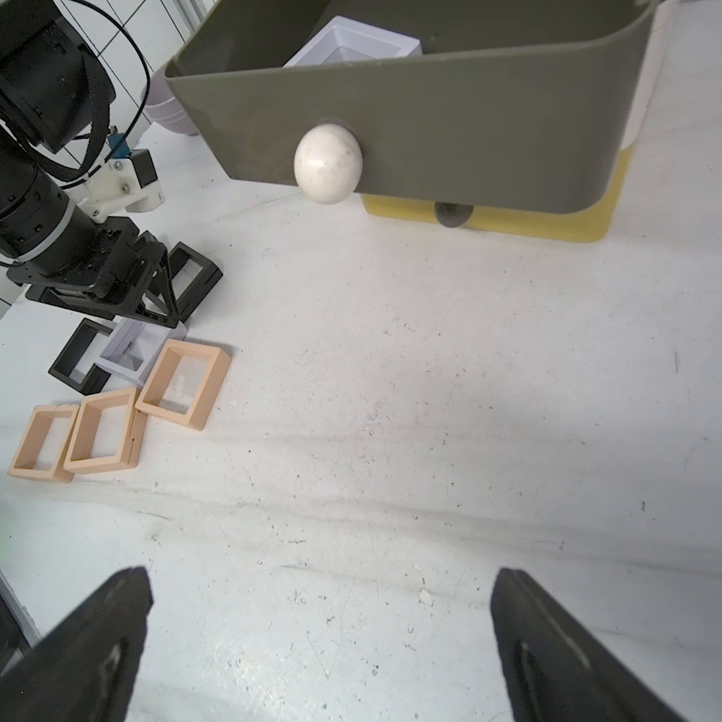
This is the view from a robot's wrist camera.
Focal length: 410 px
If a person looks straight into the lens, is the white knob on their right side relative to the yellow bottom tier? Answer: yes
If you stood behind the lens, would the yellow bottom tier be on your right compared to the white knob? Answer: yes
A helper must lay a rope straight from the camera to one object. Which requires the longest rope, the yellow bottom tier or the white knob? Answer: the yellow bottom tier
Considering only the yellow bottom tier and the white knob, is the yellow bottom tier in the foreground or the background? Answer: the background
